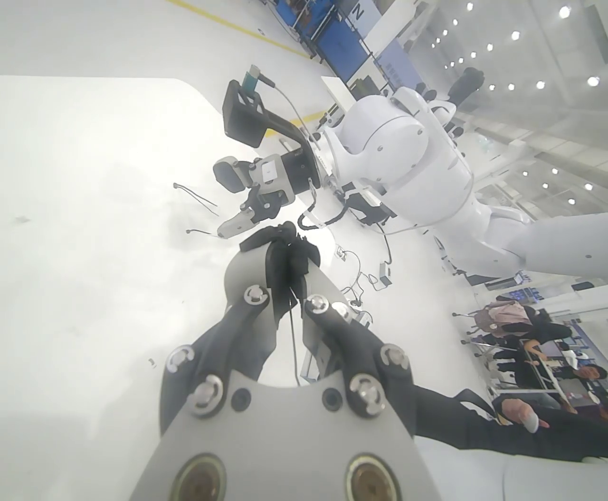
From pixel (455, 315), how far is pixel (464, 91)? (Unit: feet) 9.6
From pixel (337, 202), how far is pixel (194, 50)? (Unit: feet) 6.4
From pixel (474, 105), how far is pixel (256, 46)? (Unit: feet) 16.5
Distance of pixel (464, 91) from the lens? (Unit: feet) 5.7
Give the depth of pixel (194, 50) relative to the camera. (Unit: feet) 6.2
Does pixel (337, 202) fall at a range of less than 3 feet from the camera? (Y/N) N.
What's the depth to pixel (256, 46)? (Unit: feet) 9.9
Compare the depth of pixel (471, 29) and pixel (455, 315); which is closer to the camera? pixel (455, 315)
